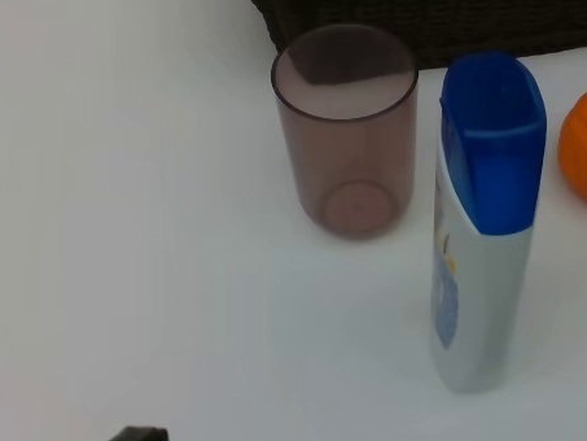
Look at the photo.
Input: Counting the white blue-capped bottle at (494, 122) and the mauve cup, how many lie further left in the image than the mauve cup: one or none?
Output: none
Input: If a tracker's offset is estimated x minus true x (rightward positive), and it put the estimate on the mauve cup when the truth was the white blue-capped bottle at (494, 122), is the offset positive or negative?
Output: negative
